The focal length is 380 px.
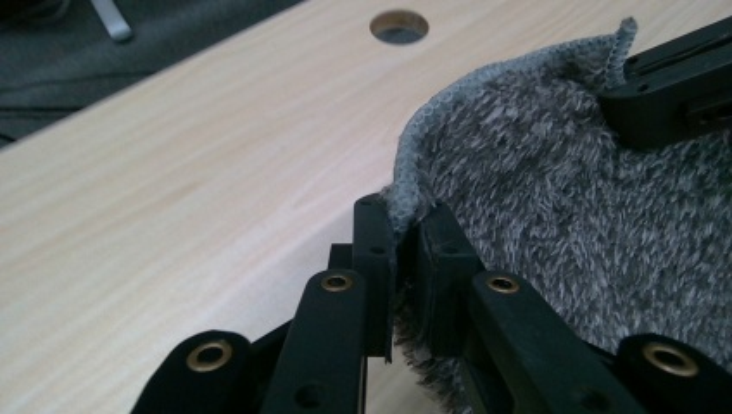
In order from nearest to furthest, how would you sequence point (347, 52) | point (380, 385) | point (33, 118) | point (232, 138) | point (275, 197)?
point (380, 385) → point (275, 197) → point (232, 138) → point (347, 52) → point (33, 118)

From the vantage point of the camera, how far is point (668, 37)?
30.1 centimetres

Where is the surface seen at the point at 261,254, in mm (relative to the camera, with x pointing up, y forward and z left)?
(-27, 215, 60)

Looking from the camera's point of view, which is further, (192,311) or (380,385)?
(192,311)

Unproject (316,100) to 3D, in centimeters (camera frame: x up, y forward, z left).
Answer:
(7.8, 27.5, 3.6)

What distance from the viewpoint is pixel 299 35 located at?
31.4 cm

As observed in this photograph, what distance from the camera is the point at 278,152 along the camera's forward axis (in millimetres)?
251

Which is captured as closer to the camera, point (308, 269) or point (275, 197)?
point (308, 269)

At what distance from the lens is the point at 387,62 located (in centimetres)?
29.4

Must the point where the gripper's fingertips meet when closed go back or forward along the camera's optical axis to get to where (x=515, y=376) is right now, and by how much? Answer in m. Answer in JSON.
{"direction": "back", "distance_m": 0.062}

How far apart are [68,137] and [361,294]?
29.4 centimetres

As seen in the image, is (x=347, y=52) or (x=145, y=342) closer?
(x=145, y=342)

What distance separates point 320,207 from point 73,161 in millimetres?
175

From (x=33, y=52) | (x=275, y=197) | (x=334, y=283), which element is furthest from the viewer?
(x=33, y=52)

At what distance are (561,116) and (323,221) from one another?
0.478 ft

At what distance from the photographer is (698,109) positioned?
4.22 inches

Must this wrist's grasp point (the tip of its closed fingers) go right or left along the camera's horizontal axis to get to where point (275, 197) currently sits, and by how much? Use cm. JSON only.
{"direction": "left", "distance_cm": 6.6}

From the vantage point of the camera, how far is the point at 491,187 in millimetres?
100

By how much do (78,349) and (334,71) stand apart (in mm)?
238

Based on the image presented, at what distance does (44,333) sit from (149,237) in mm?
68

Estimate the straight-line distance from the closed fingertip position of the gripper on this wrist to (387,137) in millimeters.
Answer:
153

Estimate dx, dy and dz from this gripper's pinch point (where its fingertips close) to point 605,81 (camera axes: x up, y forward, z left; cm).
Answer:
(4.7, 0.4, -6.6)

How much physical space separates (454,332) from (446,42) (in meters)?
0.283

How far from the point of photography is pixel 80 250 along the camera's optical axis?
21.8cm

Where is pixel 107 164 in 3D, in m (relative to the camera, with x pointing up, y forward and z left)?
(0.029, 0.249, 0.173)

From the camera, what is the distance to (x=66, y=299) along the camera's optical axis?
0.668ft

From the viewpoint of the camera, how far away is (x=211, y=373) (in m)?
0.054
